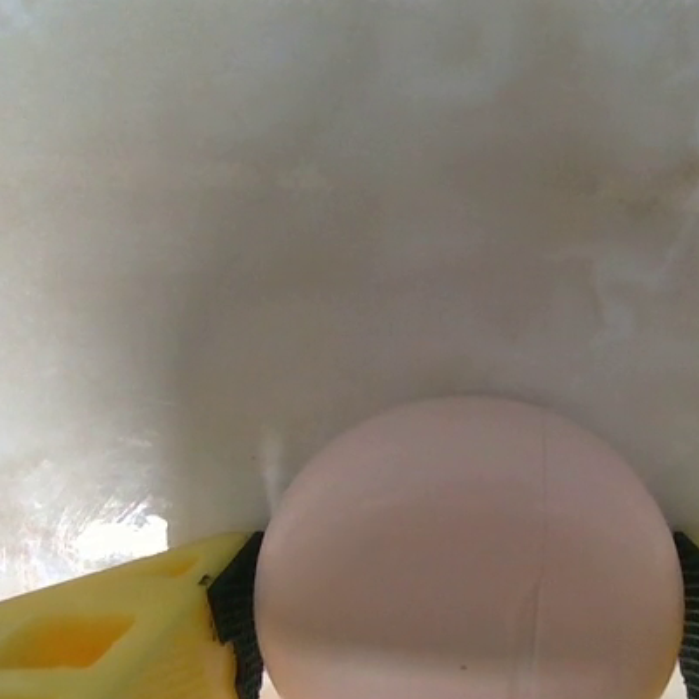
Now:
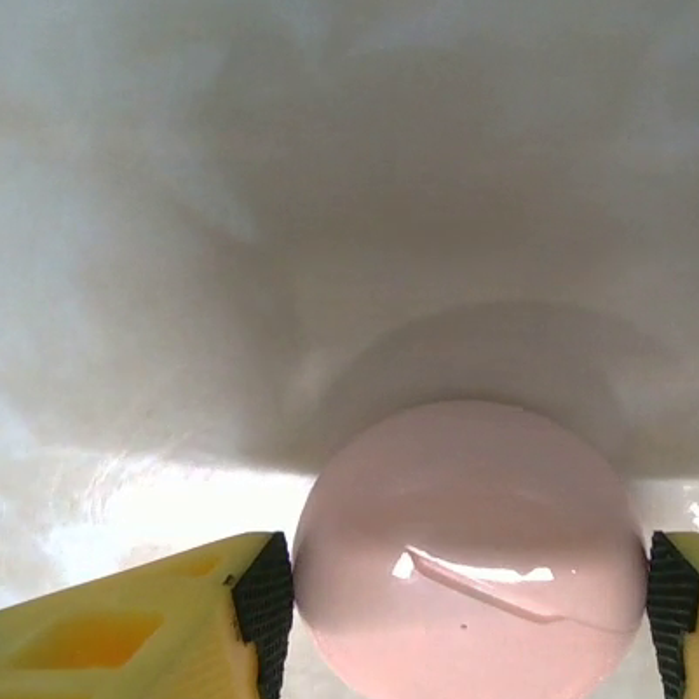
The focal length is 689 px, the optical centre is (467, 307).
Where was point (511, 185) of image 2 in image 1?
[254, 147]
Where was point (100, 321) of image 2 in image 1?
out of view
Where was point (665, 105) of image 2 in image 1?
[422, 51]
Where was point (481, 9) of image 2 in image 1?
out of view
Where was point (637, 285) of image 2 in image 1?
[411, 265]
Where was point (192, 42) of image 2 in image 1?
out of view
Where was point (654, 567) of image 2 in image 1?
on the gripper
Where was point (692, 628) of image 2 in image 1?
on the gripper
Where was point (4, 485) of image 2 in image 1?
out of view
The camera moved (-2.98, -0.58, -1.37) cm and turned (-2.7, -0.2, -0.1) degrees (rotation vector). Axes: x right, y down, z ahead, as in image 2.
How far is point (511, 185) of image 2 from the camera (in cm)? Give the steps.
Match in image 1: (254, 147)
Lens distortion: small
Corrected for the turn = (254, 147) rotated by (2.7, 0.2, 0.1) degrees = (254, 112)
Shift in x = 254 - 511 = -257 px
Pixels from centre = 254 - 467 = -213 px
Depth = (focal length · move right - pixels from centre · move ahead) / shift = (689 · (-2.98) - (-213) · (-1.37)) / (-257) = (-2053.22 - 291.81) / (-257) = -2345.03 / (-257) = 9.1 cm
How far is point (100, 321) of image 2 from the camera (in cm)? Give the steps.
Match in image 1: out of view, so can't triangulate
Estimated depth ≈ 9.8 cm
